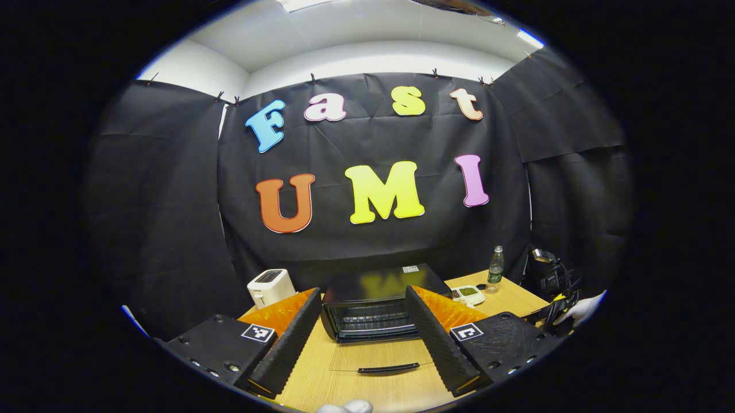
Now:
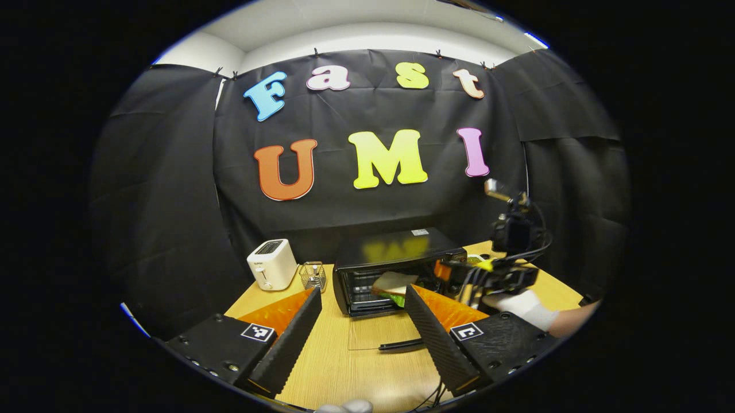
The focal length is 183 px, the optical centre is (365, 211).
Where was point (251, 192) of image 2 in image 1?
[253, 223]
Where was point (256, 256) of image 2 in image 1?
[256, 283]
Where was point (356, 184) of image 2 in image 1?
[352, 220]
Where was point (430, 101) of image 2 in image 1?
[427, 128]
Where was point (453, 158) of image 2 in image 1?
[451, 188]
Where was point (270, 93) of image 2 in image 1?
[269, 123]
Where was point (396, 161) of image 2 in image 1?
[392, 195]
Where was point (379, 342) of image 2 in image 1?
[361, 366]
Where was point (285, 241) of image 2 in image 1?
[284, 271]
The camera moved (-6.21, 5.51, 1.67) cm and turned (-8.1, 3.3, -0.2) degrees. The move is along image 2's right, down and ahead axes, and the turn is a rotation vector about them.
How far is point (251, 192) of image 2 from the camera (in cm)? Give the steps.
Match in image 1: (253, 223)
Lens distortion: too large to triangulate
Depth ≈ 73.9 cm
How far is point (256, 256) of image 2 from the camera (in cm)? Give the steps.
Match in image 1: (256, 283)
Lens distortion: too large to triangulate
Depth ≈ 52.0 cm
